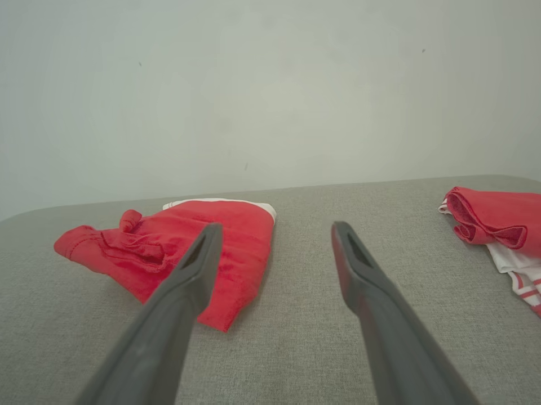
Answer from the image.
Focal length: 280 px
The z-distance from the camera to point (x=376, y=212) is 338 millimeters.
The z-distance from the camera to point (x=53, y=210) is 515 millimeters.
The z-distance from the camera to point (x=135, y=152) is 644 millimeters.
The z-distance from the camera to point (x=44, y=72) is 598 millimeters.
The z-distance from the camera to point (x=356, y=26) is 463 millimeters.
The z-distance from the camera to point (x=128, y=282) is 218 millimeters.
The distance from point (x=53, y=210) to point (x=135, y=152) is 202 millimeters.
Point (x=486, y=75) sits 456 millimeters from the camera.
